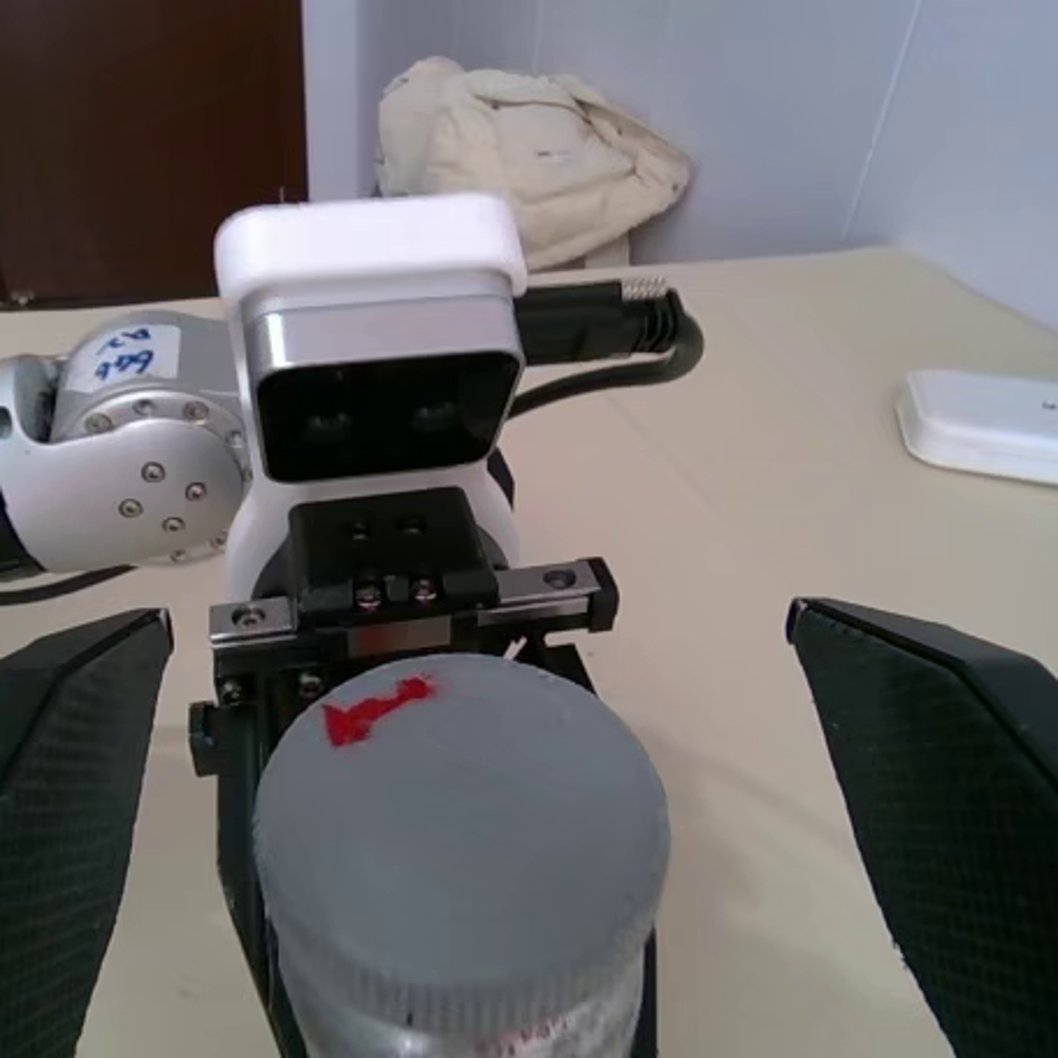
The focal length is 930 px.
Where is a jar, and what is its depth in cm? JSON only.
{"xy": [462, 1022], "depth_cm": 8.9}
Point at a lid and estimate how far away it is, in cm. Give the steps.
Pixel: (462, 848)
Opposite edges: (256, 844), (669, 844)
Size in pixels = 669 - 256 = 413 px
Physical size ≈ 4.5 cm
Distance from the camera = focal length × physical size / size in pixels = 930 × 4.5 / 413 = 10.1 cm
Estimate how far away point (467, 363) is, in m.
0.140
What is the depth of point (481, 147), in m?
1.185
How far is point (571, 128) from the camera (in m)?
1.186
